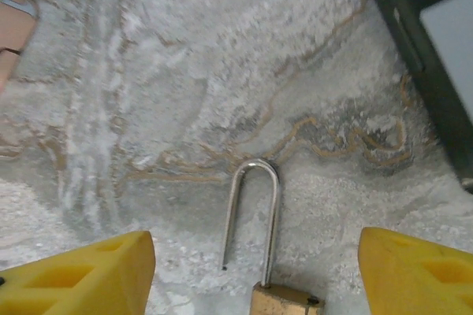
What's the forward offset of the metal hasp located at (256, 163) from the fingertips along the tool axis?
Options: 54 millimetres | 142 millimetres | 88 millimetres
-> 54 millimetres
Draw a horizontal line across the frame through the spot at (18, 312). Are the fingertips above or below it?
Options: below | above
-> above
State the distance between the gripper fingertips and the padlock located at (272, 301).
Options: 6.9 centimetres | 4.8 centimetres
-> 4.8 centimetres
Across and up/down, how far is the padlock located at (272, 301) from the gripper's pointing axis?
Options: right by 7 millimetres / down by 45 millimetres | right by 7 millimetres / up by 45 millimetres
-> right by 7 millimetres / down by 45 millimetres
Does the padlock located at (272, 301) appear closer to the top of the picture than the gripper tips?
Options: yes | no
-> no
